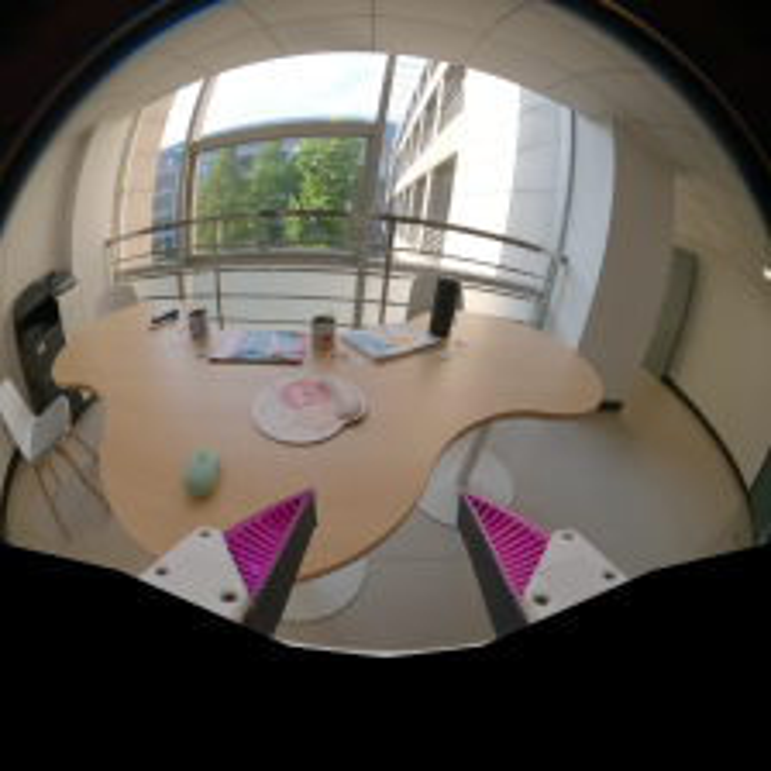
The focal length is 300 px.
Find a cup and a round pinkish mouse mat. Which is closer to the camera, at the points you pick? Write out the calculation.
Cup: at (325, 335), depth ≈ 84.8 cm
Round pinkish mouse mat: at (297, 414), depth ≈ 60.3 cm
Depths: 60.3 < 84.8
Closer: round pinkish mouse mat
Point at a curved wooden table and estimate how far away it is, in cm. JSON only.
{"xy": [414, 414], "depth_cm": 66.0}
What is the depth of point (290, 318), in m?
2.257
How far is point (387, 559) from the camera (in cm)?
107.7
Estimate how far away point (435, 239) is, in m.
2.040
